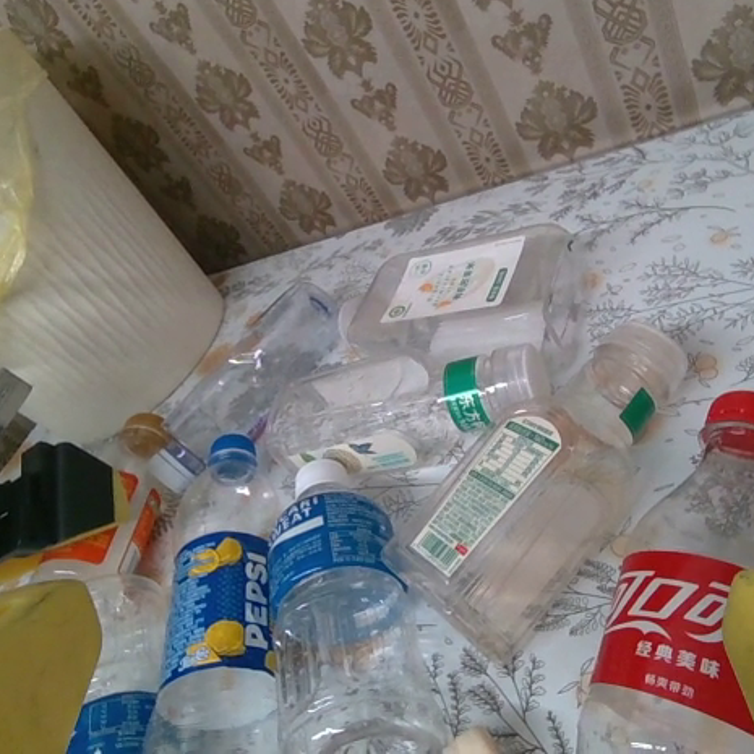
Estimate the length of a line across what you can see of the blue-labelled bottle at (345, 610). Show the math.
Real size ≈ 6.0 cm
Edge pixels: (271, 616), (409, 606)
Size in the image = √((409 - 271)² + (616 - 606)²) = 138 px
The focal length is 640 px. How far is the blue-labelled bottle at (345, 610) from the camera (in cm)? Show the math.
Distance = focal length · real size / size in the image = 640 · 6.0 / 138 = 27.8 cm
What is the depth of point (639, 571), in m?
0.209
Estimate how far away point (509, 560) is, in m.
0.248
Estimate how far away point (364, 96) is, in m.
0.561
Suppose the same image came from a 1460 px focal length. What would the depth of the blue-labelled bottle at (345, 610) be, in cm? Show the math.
Distance = focal length · real size / size in the image = 1460 · 6.0 / 138 = 63.5 cm
